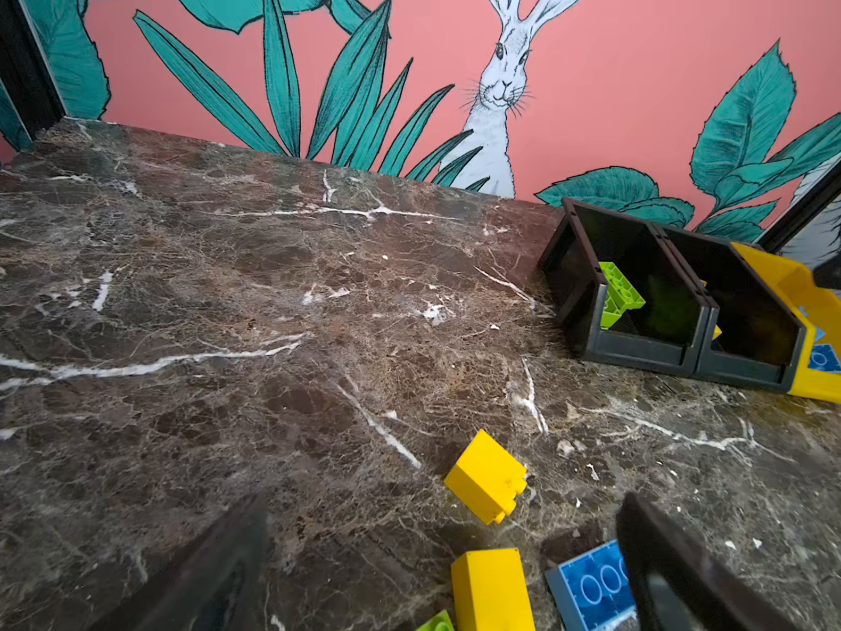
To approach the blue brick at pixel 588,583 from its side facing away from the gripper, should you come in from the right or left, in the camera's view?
Right.

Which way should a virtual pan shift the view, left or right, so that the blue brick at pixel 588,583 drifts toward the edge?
Left.

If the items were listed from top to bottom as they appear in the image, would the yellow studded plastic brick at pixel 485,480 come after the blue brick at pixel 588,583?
No.

